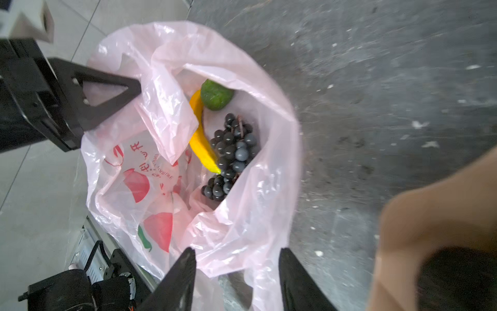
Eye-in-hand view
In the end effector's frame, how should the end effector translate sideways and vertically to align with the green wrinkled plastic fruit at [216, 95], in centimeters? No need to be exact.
left by 4 / up by 3
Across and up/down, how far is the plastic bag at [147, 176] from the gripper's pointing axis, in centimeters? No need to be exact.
left by 13 / down by 5
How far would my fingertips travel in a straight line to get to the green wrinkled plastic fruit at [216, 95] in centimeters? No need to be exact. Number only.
29
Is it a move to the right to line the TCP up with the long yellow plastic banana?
No.
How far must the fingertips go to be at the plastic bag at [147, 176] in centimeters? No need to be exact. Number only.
21
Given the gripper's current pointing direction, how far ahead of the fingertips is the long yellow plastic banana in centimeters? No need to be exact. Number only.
23
